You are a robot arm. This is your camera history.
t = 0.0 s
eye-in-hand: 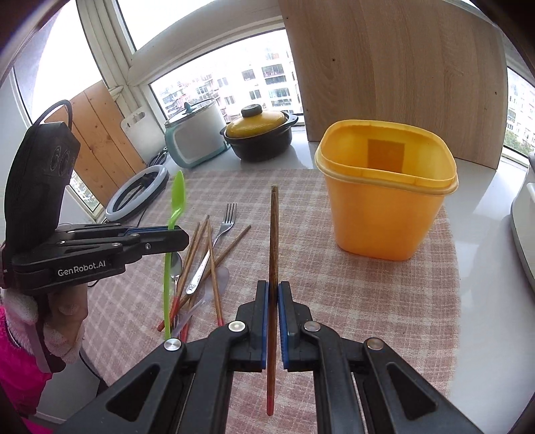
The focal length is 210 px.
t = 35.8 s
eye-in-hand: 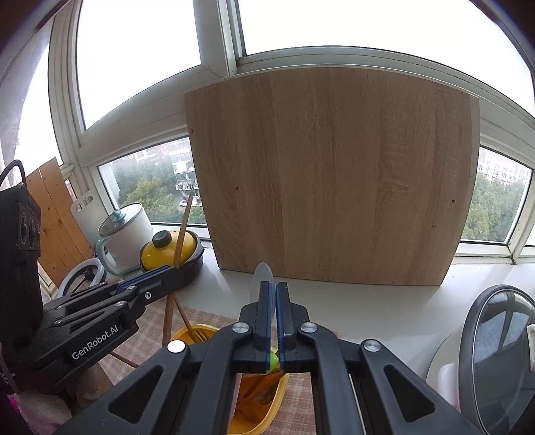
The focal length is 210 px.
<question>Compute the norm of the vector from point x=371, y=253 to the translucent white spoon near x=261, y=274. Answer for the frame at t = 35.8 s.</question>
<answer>About 30.7 cm.</answer>
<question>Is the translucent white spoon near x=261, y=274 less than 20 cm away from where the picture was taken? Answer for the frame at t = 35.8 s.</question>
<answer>Yes.</answer>
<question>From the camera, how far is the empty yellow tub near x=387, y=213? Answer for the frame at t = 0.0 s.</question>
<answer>About 17.2 cm.</answer>
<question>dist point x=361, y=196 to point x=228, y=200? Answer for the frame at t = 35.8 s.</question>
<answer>About 25.0 cm.</answer>
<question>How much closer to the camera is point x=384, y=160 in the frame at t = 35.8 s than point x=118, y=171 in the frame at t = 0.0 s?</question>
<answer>29.9 cm.</answer>
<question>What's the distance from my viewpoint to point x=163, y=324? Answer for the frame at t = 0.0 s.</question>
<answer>About 26.0 cm.</answer>
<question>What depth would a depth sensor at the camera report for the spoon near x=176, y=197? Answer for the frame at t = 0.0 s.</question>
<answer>About 16.2 cm.</answer>
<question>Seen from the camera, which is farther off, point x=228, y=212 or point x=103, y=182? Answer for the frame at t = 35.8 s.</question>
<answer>Point x=103, y=182.</answer>
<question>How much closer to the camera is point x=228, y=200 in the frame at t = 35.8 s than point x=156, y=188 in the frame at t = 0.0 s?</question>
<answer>10.1 cm.</answer>
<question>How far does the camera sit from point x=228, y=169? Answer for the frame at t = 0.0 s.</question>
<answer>About 48.8 cm.</answer>
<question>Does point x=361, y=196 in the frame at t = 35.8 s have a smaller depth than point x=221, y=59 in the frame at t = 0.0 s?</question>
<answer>Yes.</answer>
